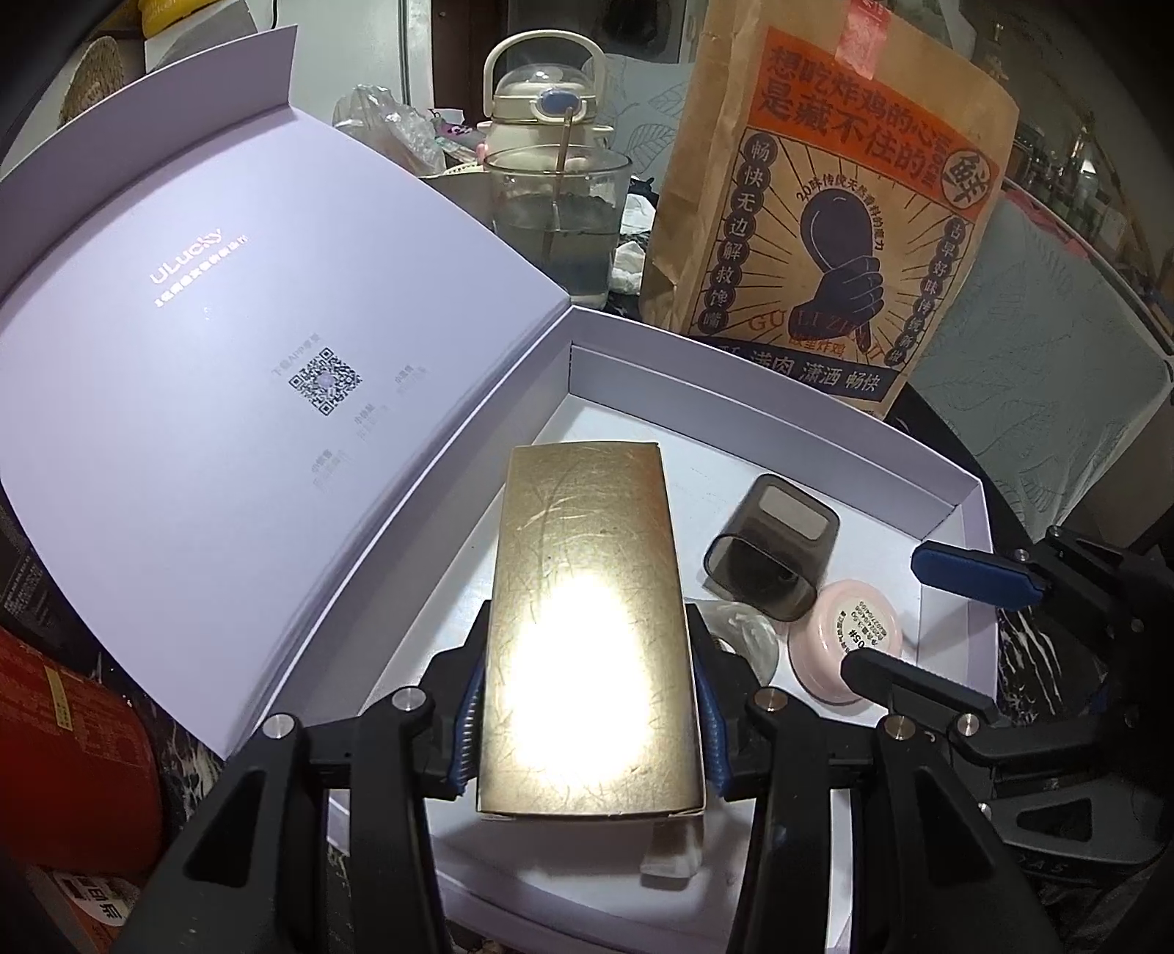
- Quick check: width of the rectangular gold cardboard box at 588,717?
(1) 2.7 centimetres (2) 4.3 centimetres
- 2
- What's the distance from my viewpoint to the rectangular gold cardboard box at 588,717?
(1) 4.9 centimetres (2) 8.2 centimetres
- 2
